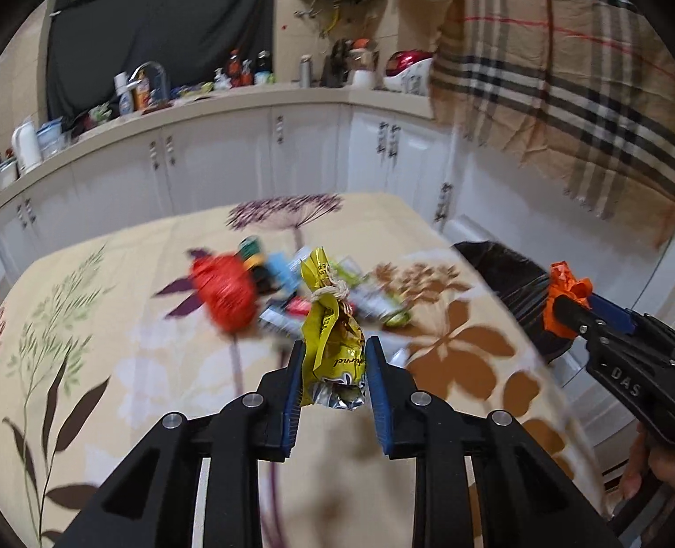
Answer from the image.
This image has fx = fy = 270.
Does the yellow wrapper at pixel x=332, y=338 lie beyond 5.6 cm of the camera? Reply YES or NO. YES
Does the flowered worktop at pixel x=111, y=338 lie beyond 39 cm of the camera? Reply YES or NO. NO
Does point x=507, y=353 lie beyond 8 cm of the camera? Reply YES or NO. YES
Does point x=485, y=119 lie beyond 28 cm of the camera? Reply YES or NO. YES
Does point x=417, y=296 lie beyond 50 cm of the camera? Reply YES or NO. NO
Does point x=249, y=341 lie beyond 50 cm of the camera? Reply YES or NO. NO
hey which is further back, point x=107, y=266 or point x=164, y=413 Point x=107, y=266
